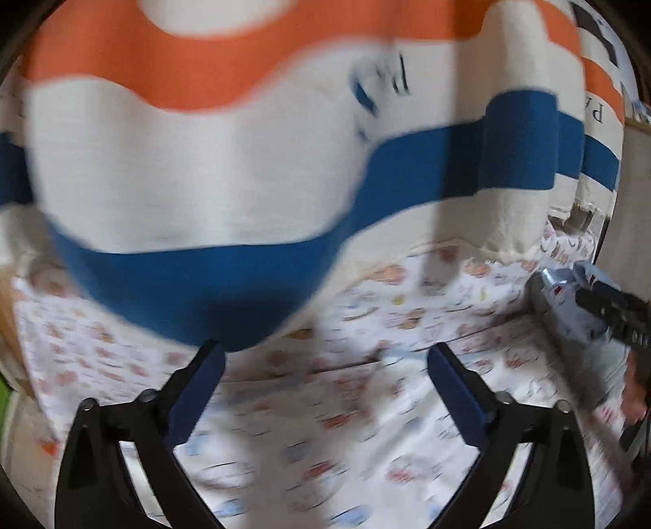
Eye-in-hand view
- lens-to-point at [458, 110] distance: 15.1 centimeters
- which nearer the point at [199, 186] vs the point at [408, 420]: the point at [199, 186]
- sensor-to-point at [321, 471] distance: 16.5 centimeters
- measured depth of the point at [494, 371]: 24.2 centimeters
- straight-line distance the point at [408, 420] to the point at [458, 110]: 28.7 centimeters
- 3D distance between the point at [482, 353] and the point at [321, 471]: 25.0 centimeters
